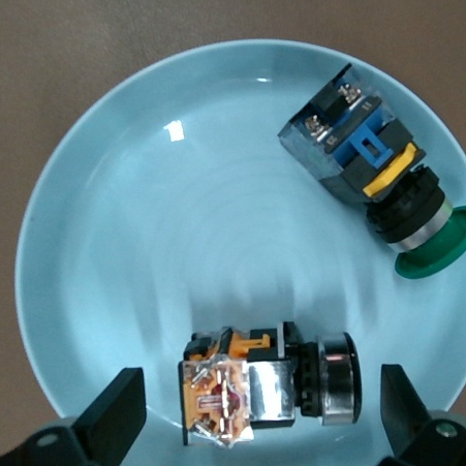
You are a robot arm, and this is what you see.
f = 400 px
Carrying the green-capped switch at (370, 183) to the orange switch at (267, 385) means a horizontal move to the left in the frame.
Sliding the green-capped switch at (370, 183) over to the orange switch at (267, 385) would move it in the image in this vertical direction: down.
